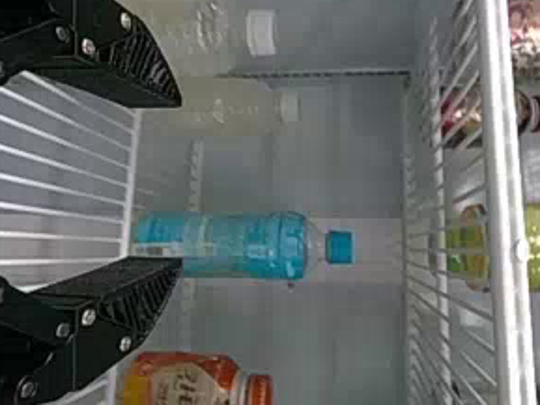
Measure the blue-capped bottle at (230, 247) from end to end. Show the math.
Physical span ≈ 19.9 cm
Edge pixels: (133, 247), (352, 247)
Span in the image = 352 - 133 = 219 px
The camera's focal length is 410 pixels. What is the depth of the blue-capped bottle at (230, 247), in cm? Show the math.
Depth = focal length × physical span / span in the image = 410 × 19.9 / 219 = 37.3 cm
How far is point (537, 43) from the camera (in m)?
0.252
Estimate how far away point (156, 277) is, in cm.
16.7
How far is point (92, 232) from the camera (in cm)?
34.2
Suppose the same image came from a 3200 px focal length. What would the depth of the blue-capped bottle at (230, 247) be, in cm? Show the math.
Depth = focal length × physical span / span in the image = 3200 × 19.9 / 219 = 290.8 cm
